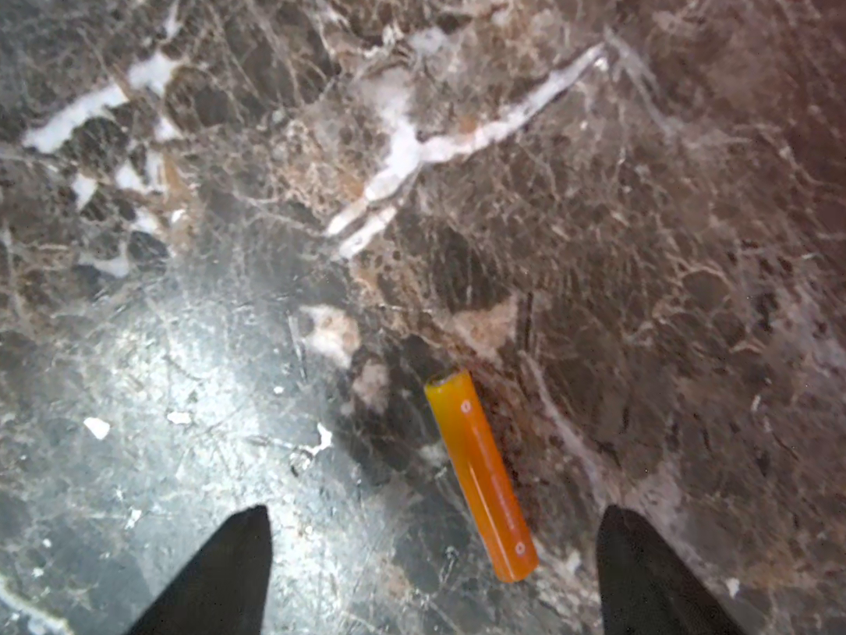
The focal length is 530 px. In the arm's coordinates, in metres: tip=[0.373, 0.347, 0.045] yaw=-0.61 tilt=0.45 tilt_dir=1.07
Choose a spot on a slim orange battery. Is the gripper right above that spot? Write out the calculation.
Slim orange battery: at (454, 395)
Going straight down, the gripper lands at: (430, 471)
Offset right in the image ≈ 0.006 m
Offset up in the image ≈ 0.020 m
Image right, in the arm's axes = (cos(yaw), sin(yaw)) = (cos(-0.61), sin(-0.61)) = (0.820, -0.573)
Image up, in the arm's axes = (-sin(yaw), cos(yaw)) = (0.573, 0.820)
Move = offset right × image right + offset up × image up = 0.006 × (0.820, -0.573) + 0.020 × (0.573, 0.820) = (0.016, 0.013) m
New position = tip + move = (0.373, 0.347) + (0.016, 0.013) = (0.389, 0.360) m
Distance to move = √(0.016² + 0.013²) = 0.021 m
Lined up (within 0.02 m)? 0.021 ≥ 0.02, so no
